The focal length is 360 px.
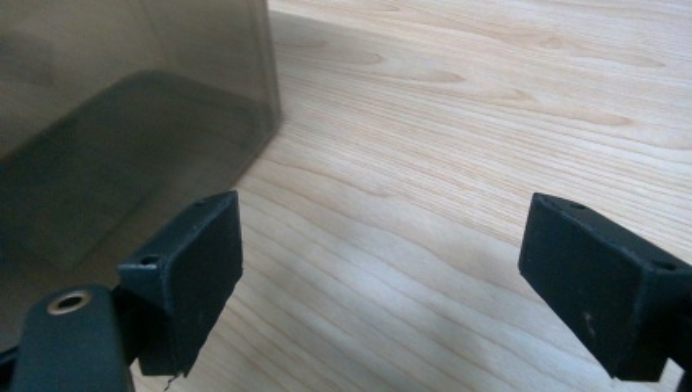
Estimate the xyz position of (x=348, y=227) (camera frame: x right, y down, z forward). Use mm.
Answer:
(2, 13, 146)

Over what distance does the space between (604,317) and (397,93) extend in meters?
0.152

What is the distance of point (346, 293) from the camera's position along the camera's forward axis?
0.424ft

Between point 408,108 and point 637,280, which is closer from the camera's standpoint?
point 637,280

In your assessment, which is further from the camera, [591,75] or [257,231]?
[591,75]

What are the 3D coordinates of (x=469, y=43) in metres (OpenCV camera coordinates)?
(0.079, -0.097, 0.222)

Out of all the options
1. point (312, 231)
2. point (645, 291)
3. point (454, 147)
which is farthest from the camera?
point (454, 147)

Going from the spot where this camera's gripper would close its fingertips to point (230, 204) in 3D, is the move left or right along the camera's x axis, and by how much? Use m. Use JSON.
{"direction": "left", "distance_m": 0.037}

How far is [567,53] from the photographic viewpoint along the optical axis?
0.209m

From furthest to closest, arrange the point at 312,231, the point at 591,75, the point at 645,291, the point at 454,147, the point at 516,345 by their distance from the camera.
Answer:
the point at 591,75 → the point at 454,147 → the point at 312,231 → the point at 516,345 → the point at 645,291

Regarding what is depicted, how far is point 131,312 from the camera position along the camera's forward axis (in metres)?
0.062

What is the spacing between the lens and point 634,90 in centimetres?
18.6

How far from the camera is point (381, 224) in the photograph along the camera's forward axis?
0.479 feet

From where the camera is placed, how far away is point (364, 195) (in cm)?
15.6

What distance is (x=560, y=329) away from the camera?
4.60 inches

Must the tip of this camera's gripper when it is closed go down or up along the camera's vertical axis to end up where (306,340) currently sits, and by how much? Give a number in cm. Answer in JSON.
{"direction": "down", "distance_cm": 4.1}

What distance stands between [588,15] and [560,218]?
0.224 metres

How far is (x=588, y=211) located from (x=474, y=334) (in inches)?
2.22

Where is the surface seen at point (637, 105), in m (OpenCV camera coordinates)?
(0.149, -0.047, 0.179)

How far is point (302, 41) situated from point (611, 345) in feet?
0.750

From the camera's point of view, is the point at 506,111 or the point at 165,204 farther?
the point at 506,111

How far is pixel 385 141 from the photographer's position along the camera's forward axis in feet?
0.573

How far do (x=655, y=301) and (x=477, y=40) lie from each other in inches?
7.97

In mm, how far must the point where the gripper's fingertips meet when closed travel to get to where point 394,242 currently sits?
32

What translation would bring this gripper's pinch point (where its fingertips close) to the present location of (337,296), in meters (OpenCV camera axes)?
(-0.012, 0.028, 0.017)

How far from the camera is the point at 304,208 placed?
0.503 feet

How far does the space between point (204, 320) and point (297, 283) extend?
5.9 cm
